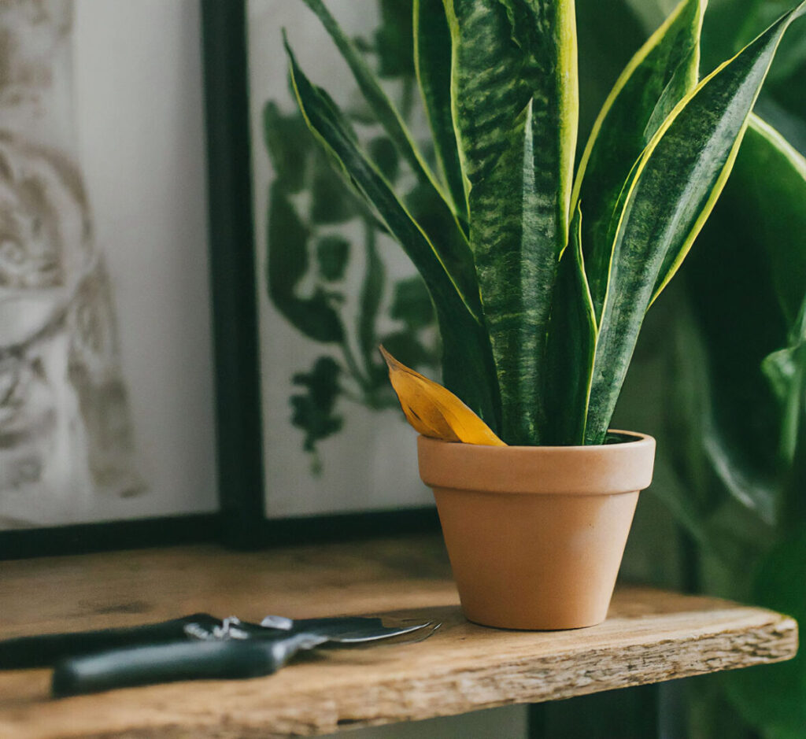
Can I get the width of the yellow leaf at (435, 408)? Give it in centimeters. Number only.
2.8
Figure out the length of the yellow leaf at (435, 408). Give it in centimeters. Number only.
8.5
Quick one: the black handle at (177, 663) or the green leaf at (418, 247), which is bigger?
green leaf
